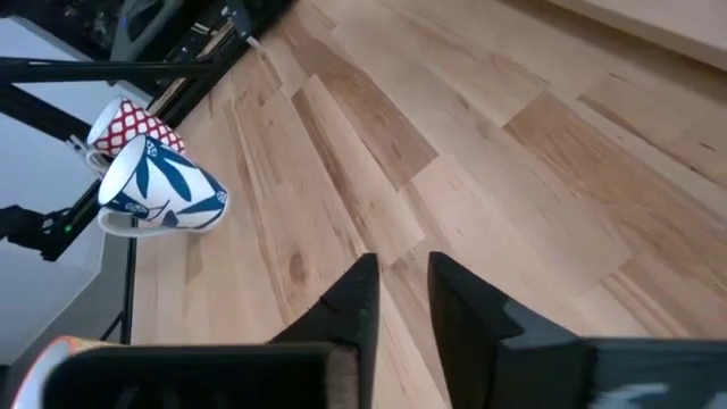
Q1. How far to the left or right of where the gripper is pointing is the white handle located at <125, 232>? Tell me briefly.
A1. Probably 27.7 centimetres left.

Q2. Along the gripper's pointing direction, how far is the fingertip plane from the white handle located at <125, 232>? Tell me briefly.
A2. 26.5 centimetres more.

